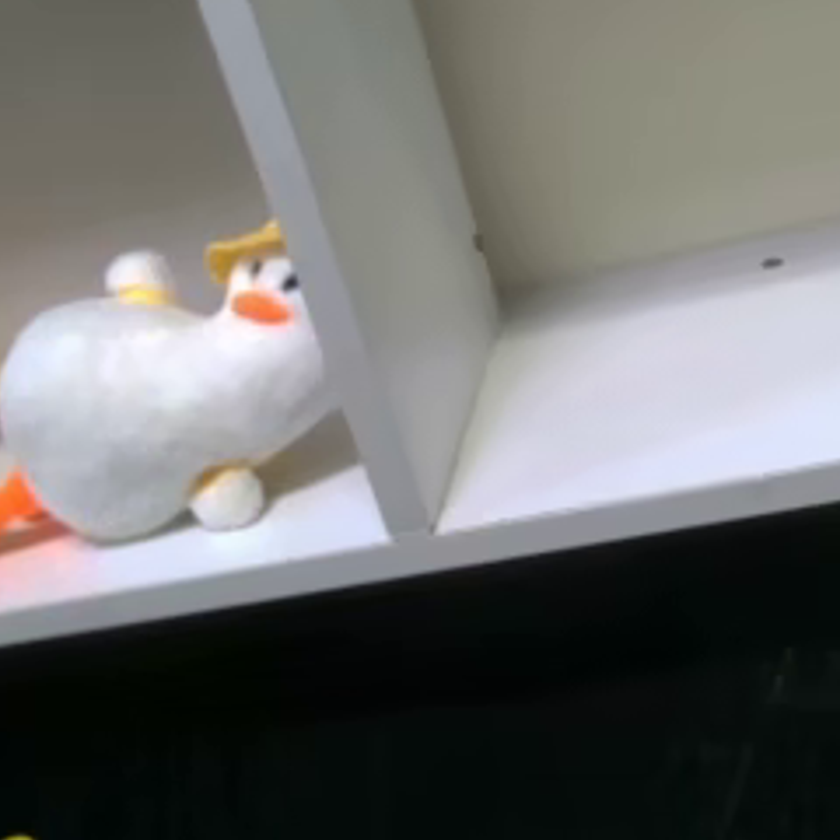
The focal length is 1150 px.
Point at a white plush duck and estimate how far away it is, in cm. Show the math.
Position in the image: (155, 397)
Opposite edges: (74, 301), (123, 537)
Size in the image = √((123 − 74)² + (537 − 301)²) = 241 px
True size ≈ 7.5 cm
Depth = focal length × true size ÷ size in the image = 1150 × 7.5 ÷ 241 = 35.8 cm
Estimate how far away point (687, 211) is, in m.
0.466
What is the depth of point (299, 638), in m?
0.460
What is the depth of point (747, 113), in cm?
44.6
